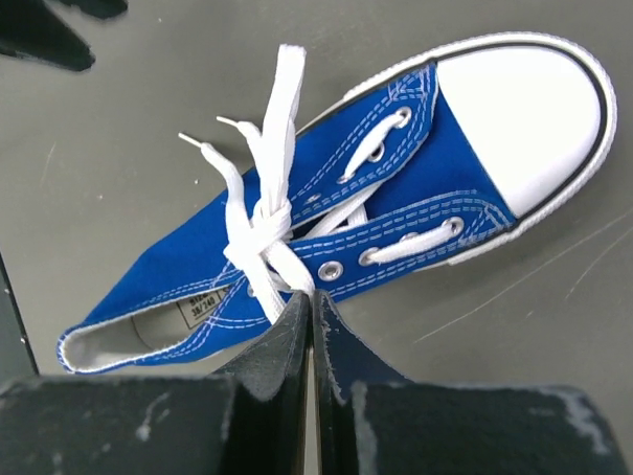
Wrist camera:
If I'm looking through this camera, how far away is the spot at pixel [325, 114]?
7.5 inches
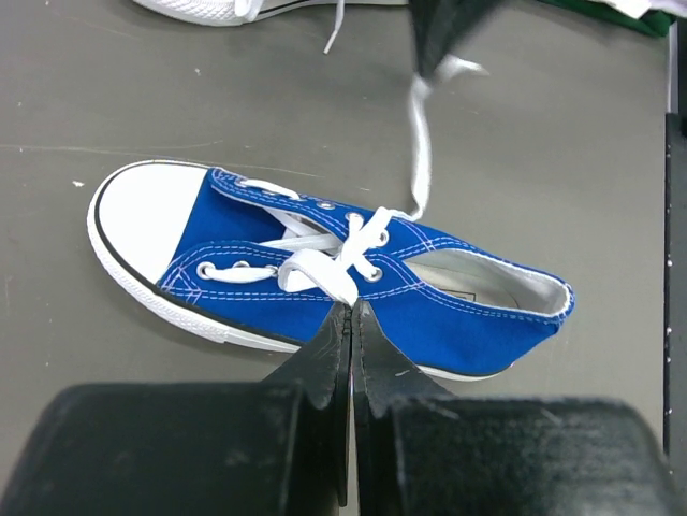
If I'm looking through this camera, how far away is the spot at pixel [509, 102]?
13.5 inches
